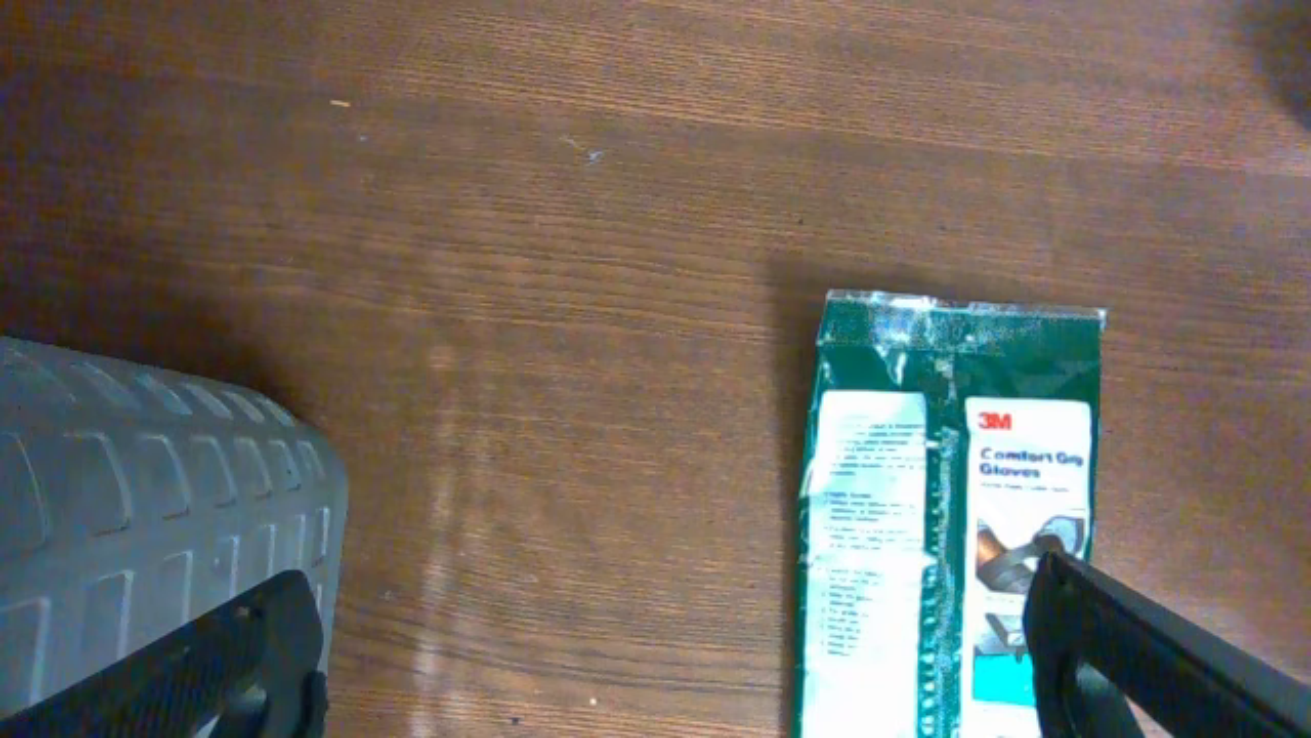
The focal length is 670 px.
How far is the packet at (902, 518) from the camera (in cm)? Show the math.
True span ≈ 13.1 cm
Endpoints: (801, 513), (1091, 528)
Span in pixels = √((1091 − 801)² + (528 − 513)²) = 290 px
Distance = focal length × true span / span in pixels = 670 × 13.1 / 290 = 30.3 cm
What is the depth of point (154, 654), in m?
0.068
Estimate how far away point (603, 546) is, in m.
0.311
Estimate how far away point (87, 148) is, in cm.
32.5
